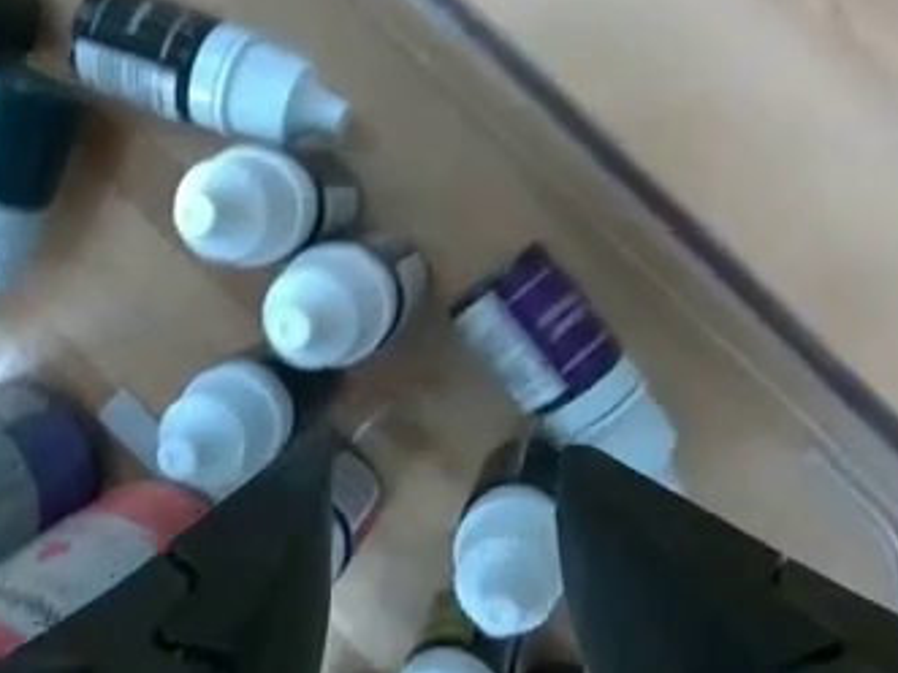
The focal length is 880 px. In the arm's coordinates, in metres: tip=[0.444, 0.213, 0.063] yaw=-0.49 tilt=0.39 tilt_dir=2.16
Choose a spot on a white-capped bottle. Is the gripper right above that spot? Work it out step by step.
White-capped bottle: pixel (508, 552)
Going straight down, the gripper lands at: (517, 423)
Offset right in the image ~ 0.002 m
Offset up in the image ~ -0.014 m
Image right, in the arm's axes = (cos(yaw), sin(yaw)) = (cos(-0.49), sin(-0.49)) = (0.882, -0.471)
Image up, in the arm's axes = (-sin(yaw), cos(yaw)) = (0.471, 0.882)
Move = offset right * image right + offset up * image up = 0.002 * (0.882, -0.471) + (-0.014) * (0.471, 0.882) = (-0.005, -0.013) m
New position = tip + move = (0.444, 0.213) + (-0.005, -0.013) = (0.439, 0.200) m
Length of the move = sqrt((-0.005)**2 + (-0.013)**2) = 0.014 m
Lined up (within 0.02 m)? 0.014 < 0.02, so yes
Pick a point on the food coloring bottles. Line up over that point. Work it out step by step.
Food coloring bottles: pixel (275, 204)
Going straight down, the gripper lands at: (517, 423)
Offset right in the image ~ -0.032 m
Offset up in the image ~ 0.035 m
Image right, in the arm's axes = (cos(yaw), sin(yaw)) = (cos(-0.49), sin(-0.49)) = (0.882, -0.471)
Image up, in the arm's axes = (-sin(yaw), cos(yaw)) = (0.471, 0.882)
Move = offset right * image right + offset up * image up = -0.032 * (0.882, -0.471) + 0.035 * (0.471, 0.882) = (-0.012, 0.046) m
New position = tip + move = (0.444, 0.213) + (-0.012, 0.046) = (0.432, 0.259) m
Length of the move = sqrt((-0.012)**2 + 0.046**2) = 0.048 m
Already lined up (within 0.02 m)? 0.048 >= 0.02, so no
